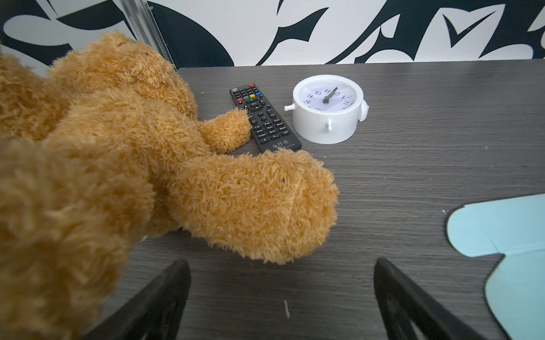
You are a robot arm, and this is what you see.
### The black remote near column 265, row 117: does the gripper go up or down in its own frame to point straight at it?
up

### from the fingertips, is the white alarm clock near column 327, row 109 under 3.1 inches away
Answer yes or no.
no

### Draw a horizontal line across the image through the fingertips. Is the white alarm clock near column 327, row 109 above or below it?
above

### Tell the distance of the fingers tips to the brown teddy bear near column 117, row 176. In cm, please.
approximately 8.5 centimetres

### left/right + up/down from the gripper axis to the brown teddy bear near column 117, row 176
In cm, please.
7.2 centimetres left, 4.3 centimetres up

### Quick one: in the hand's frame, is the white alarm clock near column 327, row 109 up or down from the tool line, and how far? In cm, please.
3.8 centimetres up

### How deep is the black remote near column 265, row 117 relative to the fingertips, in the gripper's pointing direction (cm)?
approximately 18.9 centimetres

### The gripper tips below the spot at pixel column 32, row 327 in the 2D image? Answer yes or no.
no

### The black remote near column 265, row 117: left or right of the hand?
left

